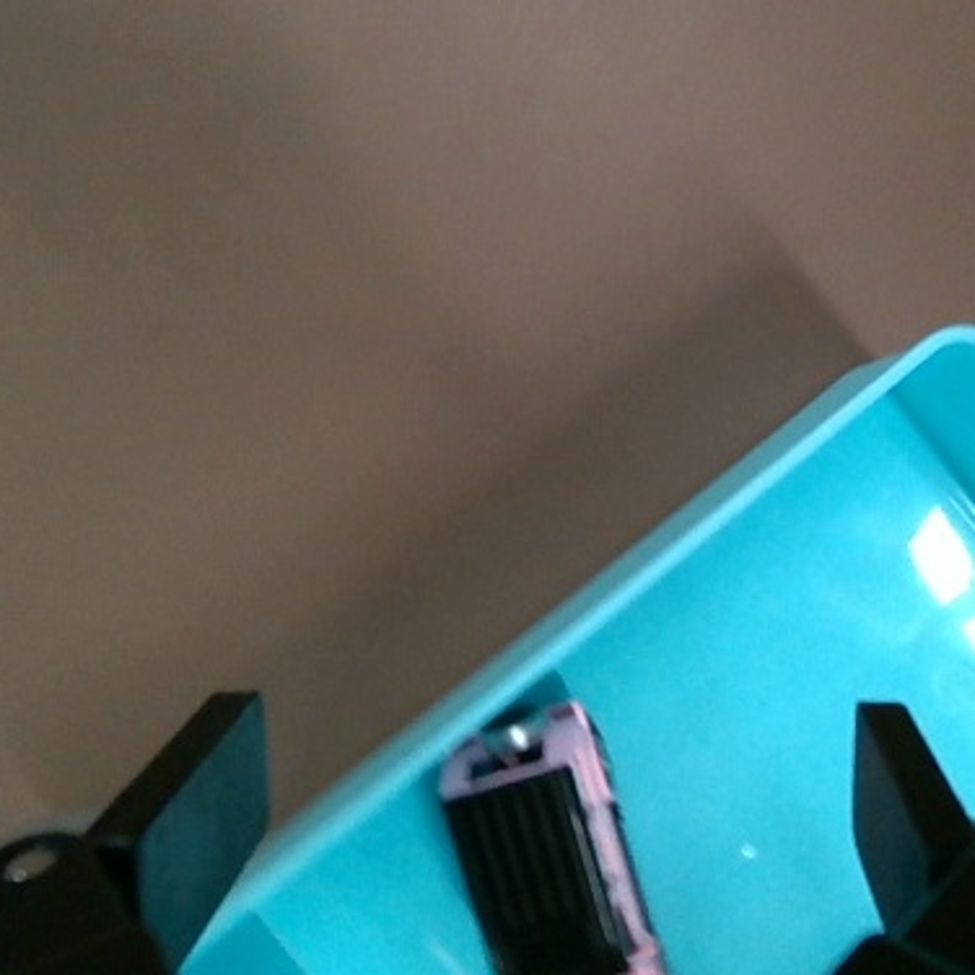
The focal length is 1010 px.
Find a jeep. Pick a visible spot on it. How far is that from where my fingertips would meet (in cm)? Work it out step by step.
Where the fingertips would meet: pixel (567, 722), depth: about 16.4 cm
Jeep: pixel (551, 846), depth: about 31.2 cm
Forward = object depth - fingertip depth = 31.2 - 16.4 = 14.8 cm
Right of the fingertips: about -1.5 cm
Down from the fingertips: about 9.3 cm
Distance = sqrt(forward^2 + right^2 + down^2) = sqrt(14.8^2 + (-1.5)^2 + 9.3^2) = 17.5 cm
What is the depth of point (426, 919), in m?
0.36
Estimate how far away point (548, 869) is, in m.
0.31
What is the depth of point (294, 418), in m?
0.36
